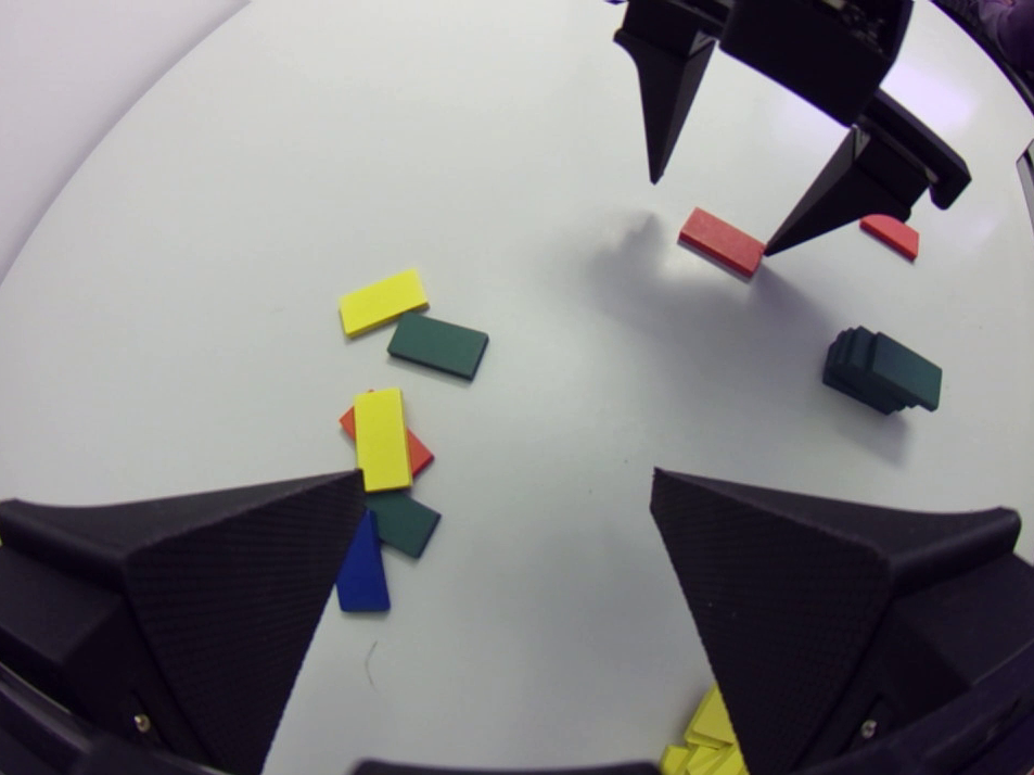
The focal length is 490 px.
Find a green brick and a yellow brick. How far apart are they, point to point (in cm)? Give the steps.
Green brick: pixel (432, 343), depth ≈ 21.6 cm
Yellow brick: pixel (374, 305), depth ≈ 22.7 cm
Difference in the image plane ≈ 3.5 cm
Depth difference = 22.7 − 21.6 = 1.1 cm
Total distance = √(difference in the image plane² + depth difference²) = √(3.5² + 1.1²) = 3.7 cm
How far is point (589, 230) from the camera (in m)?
0.24
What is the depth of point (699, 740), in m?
0.13
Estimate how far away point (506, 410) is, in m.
0.21
